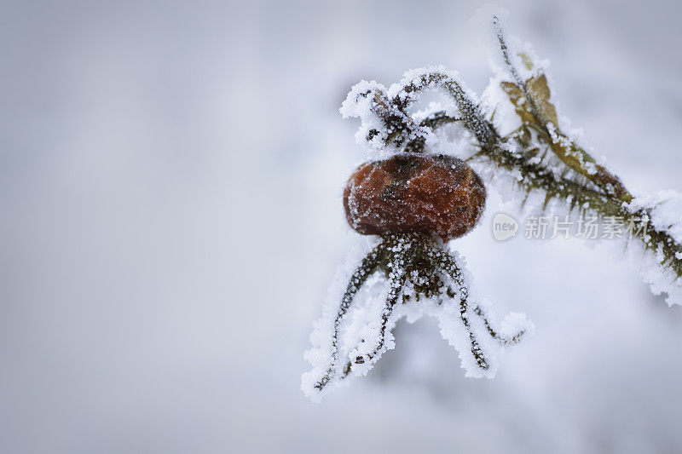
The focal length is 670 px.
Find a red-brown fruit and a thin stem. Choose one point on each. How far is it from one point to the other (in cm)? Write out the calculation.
Red-brown fruit: at (415, 197), depth ≈ 10.1 cm
Thin stem: at (347, 303), depth ≈ 10.5 cm
Gap in the image plane ≈ 2.0 cm
Depth gap = 10.5 - 10.1 = 0.4 cm
Total distance = √(gap in the image plane² + depth gap²) = √(2.0² + 0.4²) = 2.0 cm
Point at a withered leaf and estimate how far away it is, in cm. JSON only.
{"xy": [537, 97], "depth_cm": 10.7}
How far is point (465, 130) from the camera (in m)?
0.104
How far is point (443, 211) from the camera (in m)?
0.102
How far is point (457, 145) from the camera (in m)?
0.106
